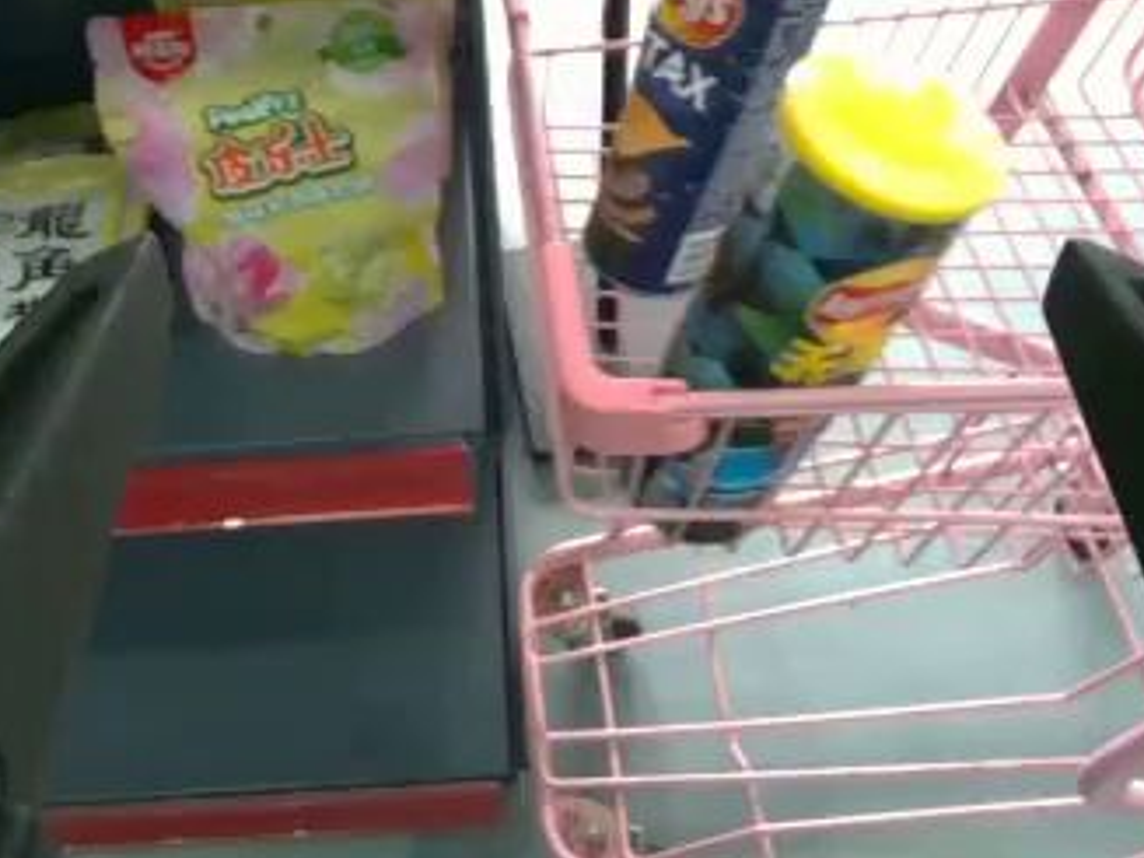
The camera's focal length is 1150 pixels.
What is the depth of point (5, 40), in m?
0.74
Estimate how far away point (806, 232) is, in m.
0.33
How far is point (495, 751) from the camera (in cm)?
89.2
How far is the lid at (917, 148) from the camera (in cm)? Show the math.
True size ≈ 6.5 cm
Opposite edges: (782, 112), (1002, 171)
Size in pixels = sqrt((1002 - 782)^2 + (171 - 112)^2) = 228 px
Depth = focal length * true size / size in pixels = 1150 * 6.5 / 228 = 32.8 cm
